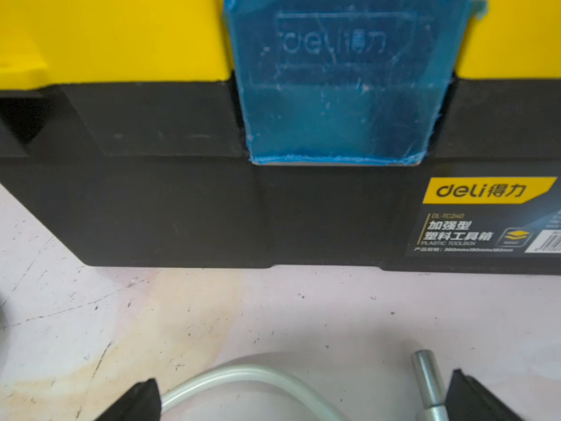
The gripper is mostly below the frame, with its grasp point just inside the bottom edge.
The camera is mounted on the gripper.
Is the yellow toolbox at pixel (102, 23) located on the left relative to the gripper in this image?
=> yes
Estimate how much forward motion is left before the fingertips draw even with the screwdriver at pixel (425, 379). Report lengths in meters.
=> 0.039 m in the pointing direction.
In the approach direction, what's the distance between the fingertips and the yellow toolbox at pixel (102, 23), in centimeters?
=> That'd be 3.5 cm.
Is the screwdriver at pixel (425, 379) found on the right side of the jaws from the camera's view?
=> yes
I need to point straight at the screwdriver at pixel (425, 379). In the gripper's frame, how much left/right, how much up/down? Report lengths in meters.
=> To line the gripper up with the screwdriver at pixel (425, 379) in its own frame, it should move 0.060 m right and 0.043 m down.
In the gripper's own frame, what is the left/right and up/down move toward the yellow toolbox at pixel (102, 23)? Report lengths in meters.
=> The gripper should go 0.055 m left and 0.095 m up.
